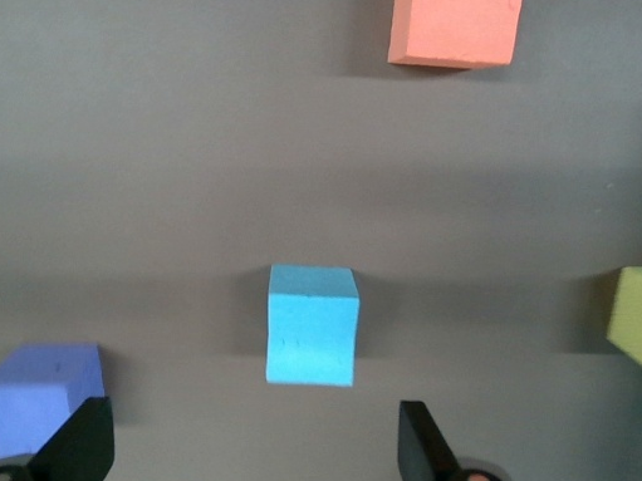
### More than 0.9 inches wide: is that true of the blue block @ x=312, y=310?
yes

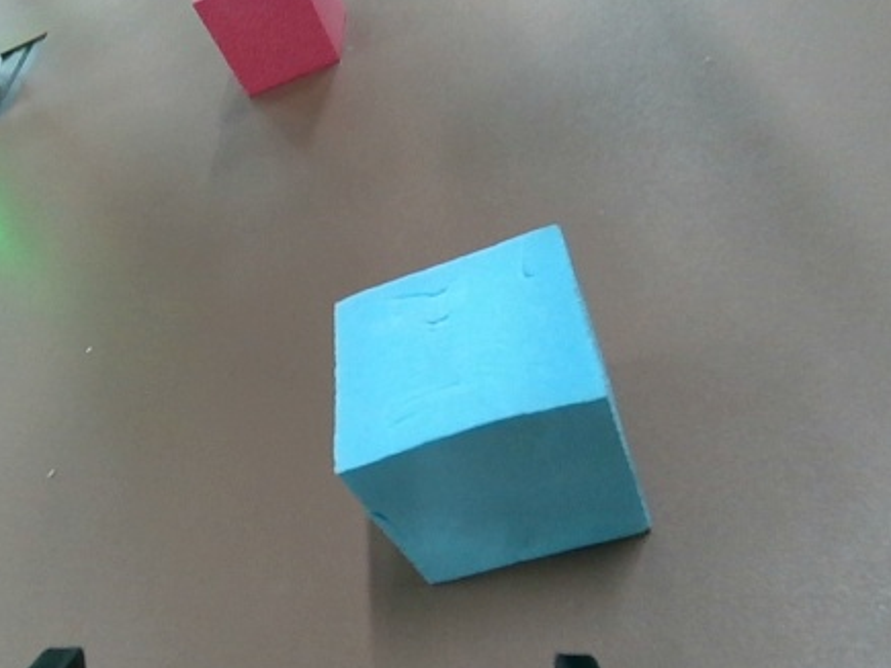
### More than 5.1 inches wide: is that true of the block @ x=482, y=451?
no

